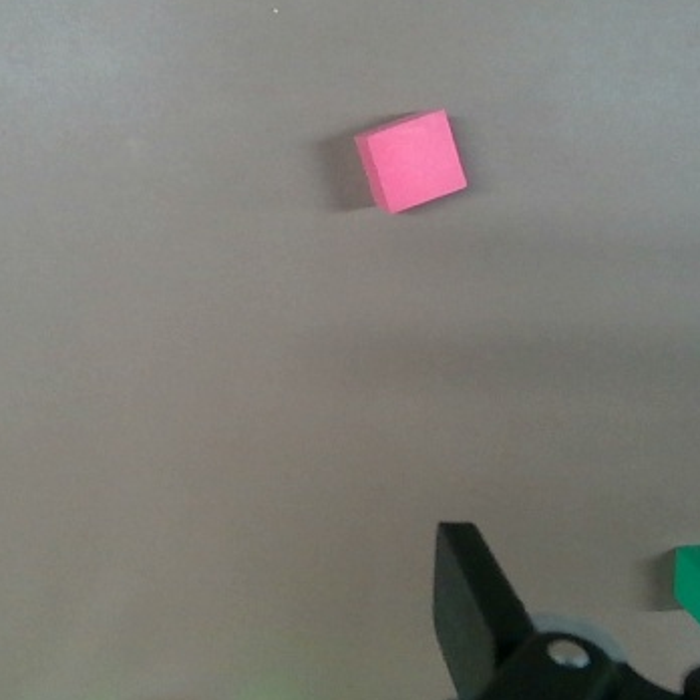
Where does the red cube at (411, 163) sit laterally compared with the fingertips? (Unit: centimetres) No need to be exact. 12 centimetres to the right
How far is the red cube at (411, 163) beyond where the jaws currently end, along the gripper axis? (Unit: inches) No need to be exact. about 16 inches
